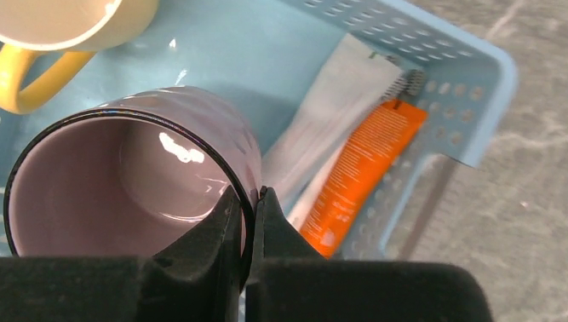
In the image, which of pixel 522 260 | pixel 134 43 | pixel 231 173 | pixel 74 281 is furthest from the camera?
pixel 522 260

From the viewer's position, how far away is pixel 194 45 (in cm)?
25.7

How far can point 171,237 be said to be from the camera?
17.7 centimetres

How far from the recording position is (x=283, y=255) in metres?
0.079

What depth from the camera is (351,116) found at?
260 millimetres

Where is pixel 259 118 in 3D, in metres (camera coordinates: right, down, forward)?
(-0.019, -0.032, 0.277)

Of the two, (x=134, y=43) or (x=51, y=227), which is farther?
(x=134, y=43)

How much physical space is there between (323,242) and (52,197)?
0.619 feet

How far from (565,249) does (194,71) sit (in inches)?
14.43

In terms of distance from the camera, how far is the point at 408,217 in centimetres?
25.4

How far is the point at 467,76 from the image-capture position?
0.232 m

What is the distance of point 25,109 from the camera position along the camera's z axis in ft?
0.582

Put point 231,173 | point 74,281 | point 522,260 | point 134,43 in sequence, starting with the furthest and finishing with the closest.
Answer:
point 522,260 > point 134,43 > point 231,173 > point 74,281

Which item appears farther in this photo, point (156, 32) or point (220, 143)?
point (156, 32)

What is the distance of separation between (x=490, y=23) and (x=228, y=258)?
11.78 inches

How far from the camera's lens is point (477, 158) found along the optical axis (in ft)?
0.718

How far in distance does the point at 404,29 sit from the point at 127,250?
192mm

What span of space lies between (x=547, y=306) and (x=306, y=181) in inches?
11.06

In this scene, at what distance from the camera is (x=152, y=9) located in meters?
0.202

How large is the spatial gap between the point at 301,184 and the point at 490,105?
0.431ft

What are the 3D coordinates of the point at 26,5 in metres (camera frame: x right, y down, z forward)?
(-0.128, -0.077, 0.172)

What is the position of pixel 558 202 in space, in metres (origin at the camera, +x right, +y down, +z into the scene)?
(0.243, 0.036, 0.339)

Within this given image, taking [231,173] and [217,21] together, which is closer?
[231,173]
